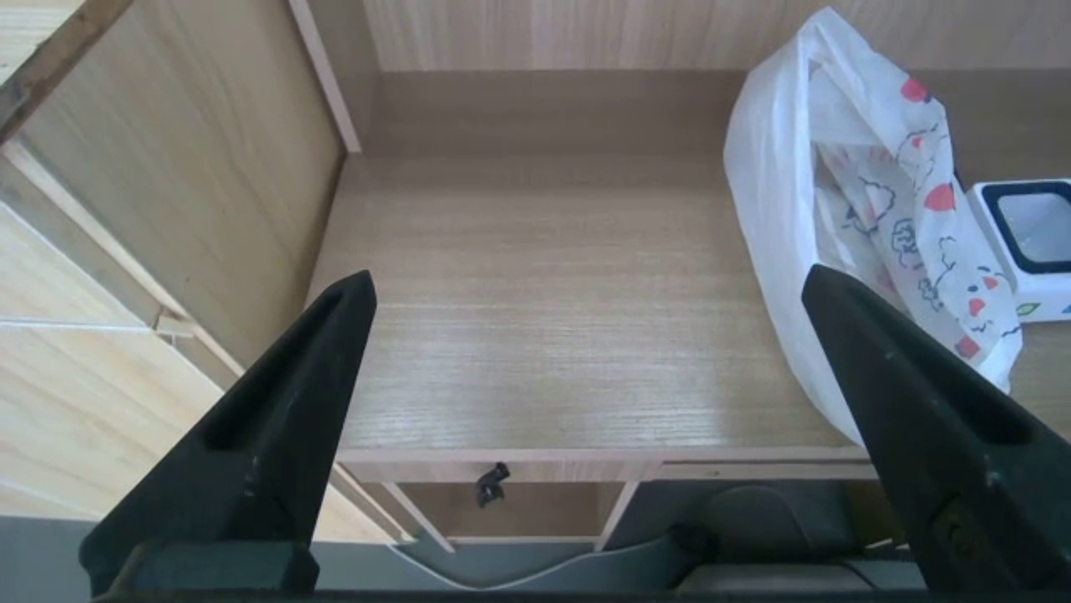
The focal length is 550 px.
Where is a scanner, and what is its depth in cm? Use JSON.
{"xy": [1040, 235], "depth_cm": 45.5}
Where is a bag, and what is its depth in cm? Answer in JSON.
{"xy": [854, 218], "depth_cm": 52.9}
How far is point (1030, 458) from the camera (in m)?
0.077
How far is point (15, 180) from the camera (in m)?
0.252
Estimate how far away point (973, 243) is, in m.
0.414
